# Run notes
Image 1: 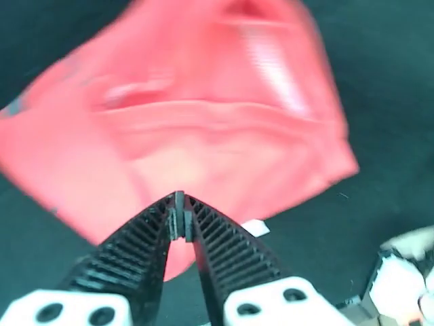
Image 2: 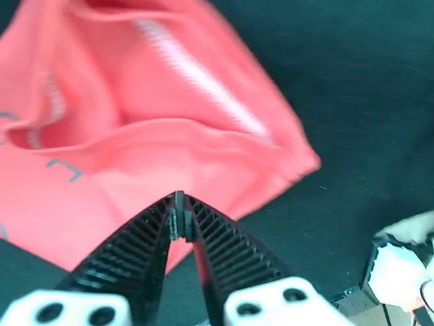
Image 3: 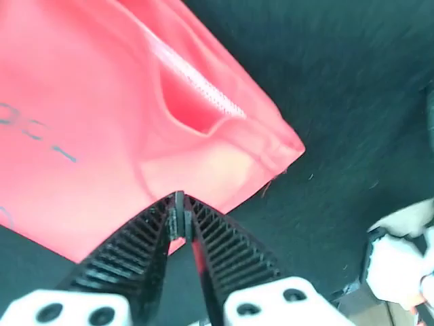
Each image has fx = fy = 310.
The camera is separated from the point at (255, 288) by 8 cm.
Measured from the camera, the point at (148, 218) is 11 cm away.
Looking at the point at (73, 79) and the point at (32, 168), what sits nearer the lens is the point at (73, 79).
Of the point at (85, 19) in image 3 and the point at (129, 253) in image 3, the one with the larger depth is the point at (85, 19) in image 3.
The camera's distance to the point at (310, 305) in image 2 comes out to 7 cm.
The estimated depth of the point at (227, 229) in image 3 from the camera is 10 cm.
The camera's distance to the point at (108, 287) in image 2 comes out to 8 cm.
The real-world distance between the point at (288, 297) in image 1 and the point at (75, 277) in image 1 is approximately 5 cm.
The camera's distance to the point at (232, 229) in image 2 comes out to 10 cm.
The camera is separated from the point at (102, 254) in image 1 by 9 cm.
